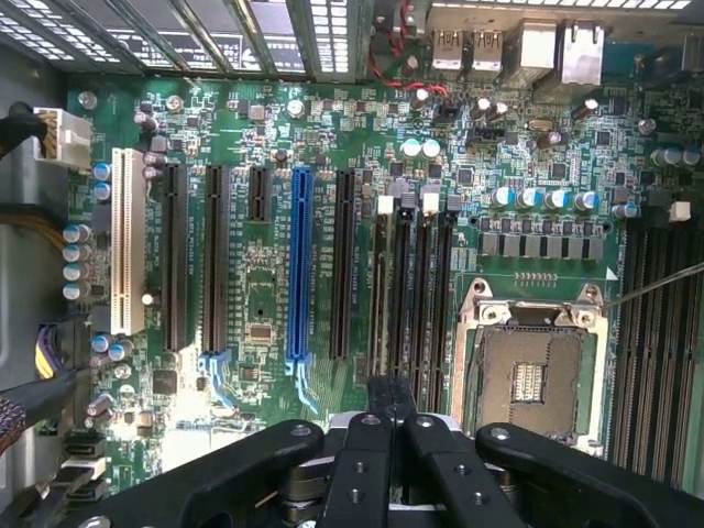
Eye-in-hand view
I'd like the distance from the camera to the silver processor socket.
Answer: 21.5 centimetres.
